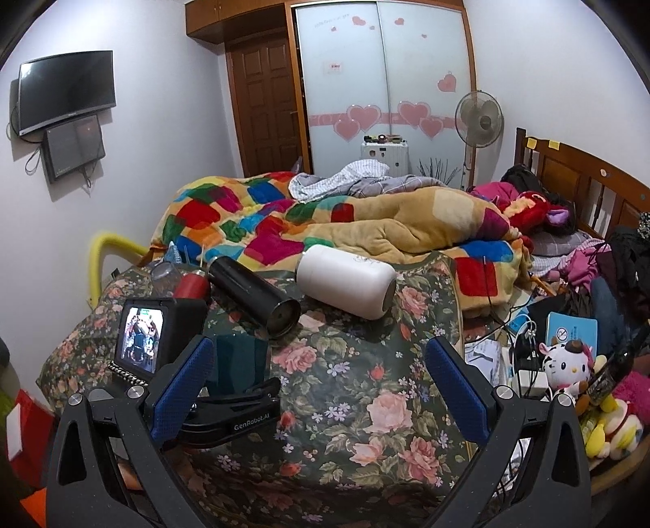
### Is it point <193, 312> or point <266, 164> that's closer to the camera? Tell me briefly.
Point <193, 312>.

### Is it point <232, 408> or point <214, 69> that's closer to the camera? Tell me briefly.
Point <232, 408>.

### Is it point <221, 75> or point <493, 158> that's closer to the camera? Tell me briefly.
Point <493, 158>.

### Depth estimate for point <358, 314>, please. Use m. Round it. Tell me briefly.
0.4 meters from the camera.

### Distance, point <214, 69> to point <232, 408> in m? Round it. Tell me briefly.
I get 3.2 meters.

